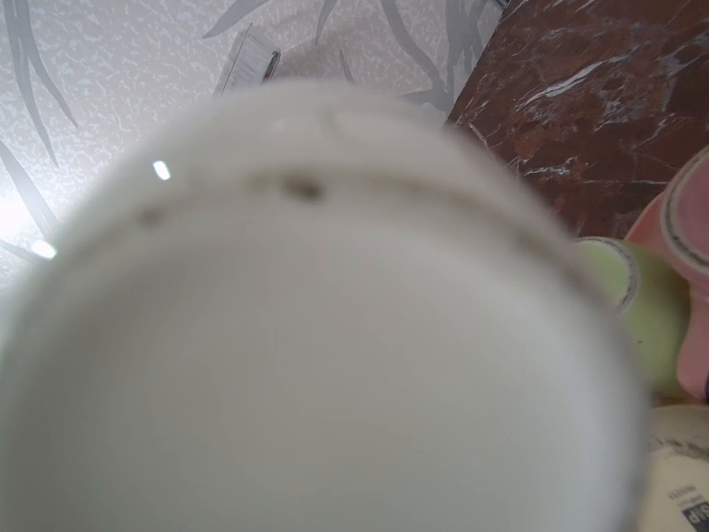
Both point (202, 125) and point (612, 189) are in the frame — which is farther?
point (202, 125)

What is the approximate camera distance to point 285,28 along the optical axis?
56.5 cm

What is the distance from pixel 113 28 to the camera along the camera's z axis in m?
0.485

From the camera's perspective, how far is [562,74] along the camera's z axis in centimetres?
43.0

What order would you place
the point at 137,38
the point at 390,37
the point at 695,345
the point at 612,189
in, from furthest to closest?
the point at 390,37 > the point at 137,38 > the point at 612,189 > the point at 695,345

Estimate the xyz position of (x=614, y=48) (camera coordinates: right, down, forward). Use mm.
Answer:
(277, -220, 383)

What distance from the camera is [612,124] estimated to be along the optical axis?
13.88 inches

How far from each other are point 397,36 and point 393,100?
10.4 centimetres

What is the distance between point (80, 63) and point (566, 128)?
2.386 feet

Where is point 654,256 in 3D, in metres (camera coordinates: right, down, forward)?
(0.167, -0.005, 0.201)

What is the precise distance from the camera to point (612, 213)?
321 mm

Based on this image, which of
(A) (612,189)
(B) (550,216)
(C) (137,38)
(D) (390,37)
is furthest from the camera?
(D) (390,37)

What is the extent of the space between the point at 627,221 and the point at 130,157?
710 mm

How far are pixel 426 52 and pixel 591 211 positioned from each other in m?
0.476

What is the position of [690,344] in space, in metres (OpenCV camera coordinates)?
(0.170, 0.038, 0.185)

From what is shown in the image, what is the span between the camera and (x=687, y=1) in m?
0.338

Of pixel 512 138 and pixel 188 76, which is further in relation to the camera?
pixel 188 76

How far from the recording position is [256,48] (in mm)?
487

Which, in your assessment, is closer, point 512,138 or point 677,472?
point 677,472

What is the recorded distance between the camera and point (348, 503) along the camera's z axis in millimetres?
67

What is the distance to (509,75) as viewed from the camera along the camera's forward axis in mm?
519

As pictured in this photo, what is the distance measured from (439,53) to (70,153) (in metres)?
0.725
